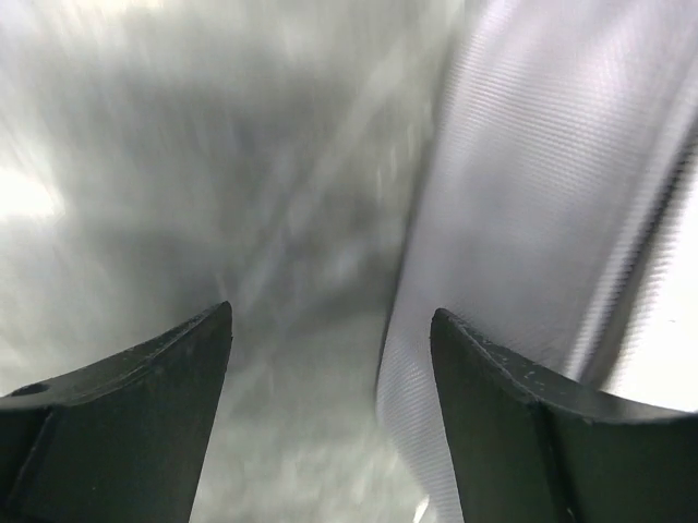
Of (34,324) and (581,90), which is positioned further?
(34,324)

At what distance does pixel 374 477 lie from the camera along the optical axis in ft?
0.743

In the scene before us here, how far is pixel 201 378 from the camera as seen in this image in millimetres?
118

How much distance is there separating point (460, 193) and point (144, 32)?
104 millimetres

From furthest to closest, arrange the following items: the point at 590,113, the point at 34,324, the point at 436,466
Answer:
the point at 436,466 > the point at 34,324 > the point at 590,113

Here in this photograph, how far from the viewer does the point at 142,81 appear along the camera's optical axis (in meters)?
0.116

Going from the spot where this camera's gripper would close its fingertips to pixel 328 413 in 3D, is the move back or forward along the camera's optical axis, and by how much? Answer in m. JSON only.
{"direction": "forward", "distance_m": 0.045}

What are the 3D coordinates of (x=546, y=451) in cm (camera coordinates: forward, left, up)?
(6.3, -3.0, -2.8)

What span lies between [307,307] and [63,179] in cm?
9.0

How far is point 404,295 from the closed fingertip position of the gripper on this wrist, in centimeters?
3.8

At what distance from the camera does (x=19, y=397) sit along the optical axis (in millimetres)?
70

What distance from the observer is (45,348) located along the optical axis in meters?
0.135

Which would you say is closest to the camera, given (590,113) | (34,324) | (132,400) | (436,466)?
(132,400)

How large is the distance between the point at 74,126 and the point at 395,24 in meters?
0.100

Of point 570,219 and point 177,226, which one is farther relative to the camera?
point 177,226

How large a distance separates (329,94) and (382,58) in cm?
2.1

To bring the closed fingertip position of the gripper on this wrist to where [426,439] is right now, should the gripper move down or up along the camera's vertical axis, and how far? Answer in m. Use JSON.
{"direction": "down", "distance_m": 0.052}

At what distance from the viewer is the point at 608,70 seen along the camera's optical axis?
0.345 ft

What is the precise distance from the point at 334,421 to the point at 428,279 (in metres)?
0.084

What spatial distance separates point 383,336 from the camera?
0.188 m

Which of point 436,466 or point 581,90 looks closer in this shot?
point 581,90

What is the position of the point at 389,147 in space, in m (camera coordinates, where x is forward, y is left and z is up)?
(0.153, -0.015, 0.042)

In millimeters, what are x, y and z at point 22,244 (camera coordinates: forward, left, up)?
(121, 93, 6)

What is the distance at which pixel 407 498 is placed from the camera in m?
0.246

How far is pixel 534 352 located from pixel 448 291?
0.038 metres

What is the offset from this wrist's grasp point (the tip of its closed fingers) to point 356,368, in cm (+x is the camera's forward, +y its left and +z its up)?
(4.0, -1.0, -2.9)

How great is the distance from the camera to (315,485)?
211 mm
